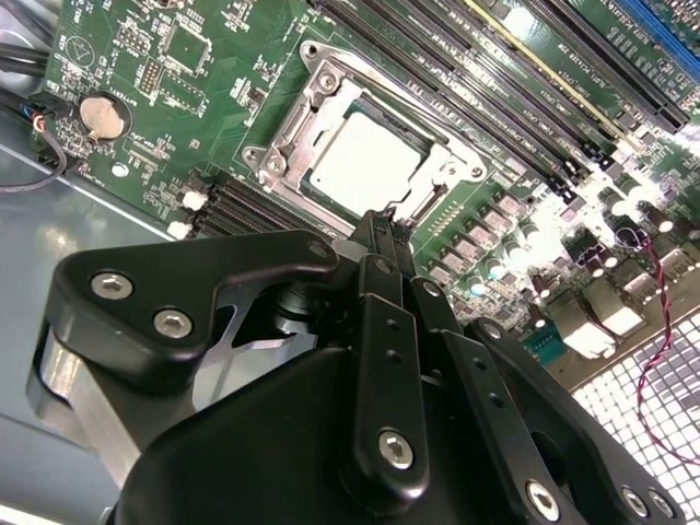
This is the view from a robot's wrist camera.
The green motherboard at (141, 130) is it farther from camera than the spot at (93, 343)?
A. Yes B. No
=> A
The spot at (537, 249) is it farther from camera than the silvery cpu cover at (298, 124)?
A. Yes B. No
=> A
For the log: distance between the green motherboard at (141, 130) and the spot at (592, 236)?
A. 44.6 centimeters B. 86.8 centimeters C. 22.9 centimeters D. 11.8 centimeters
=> C
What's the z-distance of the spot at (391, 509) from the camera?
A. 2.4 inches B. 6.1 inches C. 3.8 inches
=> A
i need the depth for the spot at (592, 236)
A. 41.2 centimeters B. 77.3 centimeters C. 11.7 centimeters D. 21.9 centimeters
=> D
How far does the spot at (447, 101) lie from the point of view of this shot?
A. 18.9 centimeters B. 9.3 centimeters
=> A
